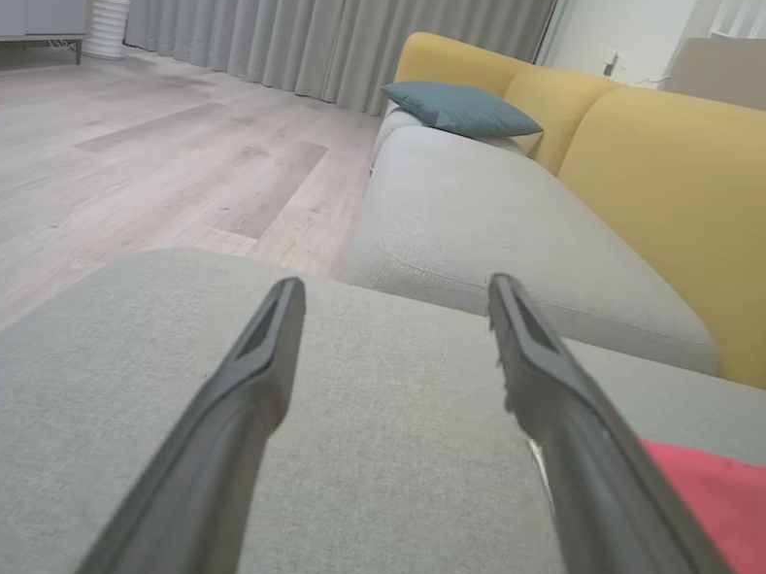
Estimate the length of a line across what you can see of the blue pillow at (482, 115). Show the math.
Real size ≈ 64.9 cm
Edge pixels: (382, 87), (542, 132)
Apparent size = √((542 − 382)² + (132 − 87)²) = 166 px
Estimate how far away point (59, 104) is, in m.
1.880
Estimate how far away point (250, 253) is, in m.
1.222
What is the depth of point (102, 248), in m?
1.065
